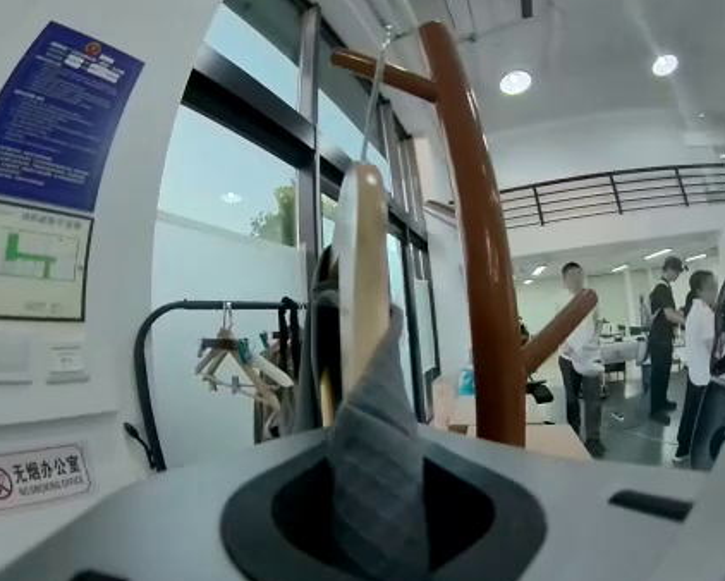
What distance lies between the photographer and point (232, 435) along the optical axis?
2.750ft

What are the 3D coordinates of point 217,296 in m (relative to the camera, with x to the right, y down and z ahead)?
(-0.594, 0.022, 0.988)

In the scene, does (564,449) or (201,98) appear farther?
(201,98)

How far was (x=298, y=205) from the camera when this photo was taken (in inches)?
60.28

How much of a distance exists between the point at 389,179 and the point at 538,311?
4723mm

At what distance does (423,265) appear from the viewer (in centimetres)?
386.1

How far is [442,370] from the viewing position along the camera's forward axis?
3.802 meters

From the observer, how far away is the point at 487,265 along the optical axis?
149 millimetres

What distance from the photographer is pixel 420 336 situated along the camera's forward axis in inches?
127.87

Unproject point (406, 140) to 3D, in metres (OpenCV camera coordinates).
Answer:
(0.749, -2.651, 4.159)

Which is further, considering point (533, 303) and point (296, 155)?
point (533, 303)

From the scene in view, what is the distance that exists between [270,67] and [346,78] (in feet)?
4.697

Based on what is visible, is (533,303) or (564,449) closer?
(564,449)

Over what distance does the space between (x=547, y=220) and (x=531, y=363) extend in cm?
554.6

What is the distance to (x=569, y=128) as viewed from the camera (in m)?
4.036

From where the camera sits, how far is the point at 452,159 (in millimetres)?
161

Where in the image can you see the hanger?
(361, 275)

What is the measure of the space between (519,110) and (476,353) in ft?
20.605
